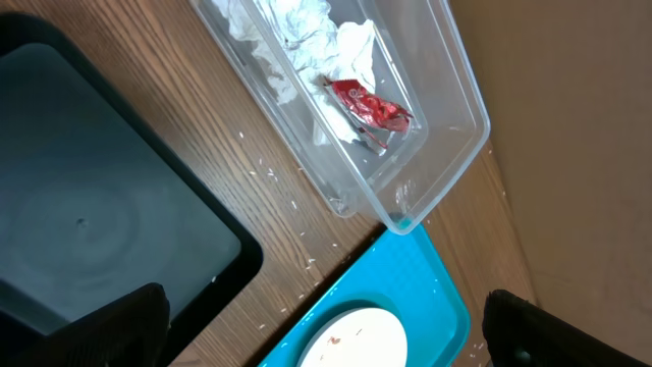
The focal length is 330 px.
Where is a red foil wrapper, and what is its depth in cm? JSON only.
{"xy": [379, 112], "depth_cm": 39.1}
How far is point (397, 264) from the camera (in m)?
0.480
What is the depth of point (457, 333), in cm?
57.8
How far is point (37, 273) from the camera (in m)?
0.264
